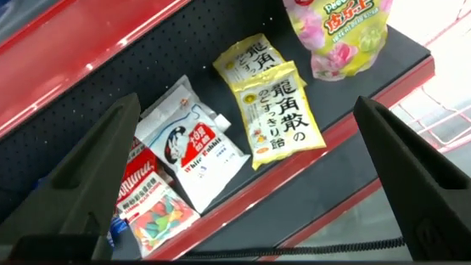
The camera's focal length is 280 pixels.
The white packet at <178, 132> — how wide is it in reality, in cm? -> 11.8 cm.
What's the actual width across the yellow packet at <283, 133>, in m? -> 0.121 m.
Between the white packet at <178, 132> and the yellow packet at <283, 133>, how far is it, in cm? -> 19.9 cm.
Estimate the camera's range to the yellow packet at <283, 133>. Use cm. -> 49.6 cm.
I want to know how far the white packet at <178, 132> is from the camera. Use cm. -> 54.3 cm.
